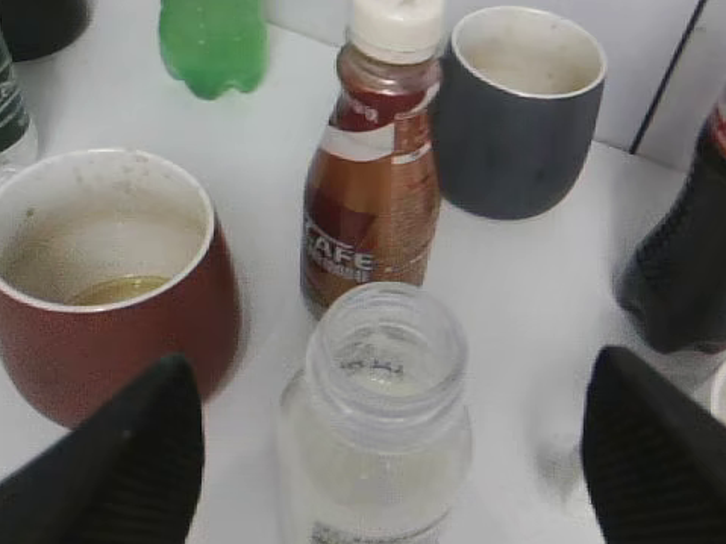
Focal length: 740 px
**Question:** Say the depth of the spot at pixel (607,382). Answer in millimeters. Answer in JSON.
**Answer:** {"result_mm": 108}

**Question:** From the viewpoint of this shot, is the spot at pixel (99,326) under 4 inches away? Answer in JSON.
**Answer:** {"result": false}

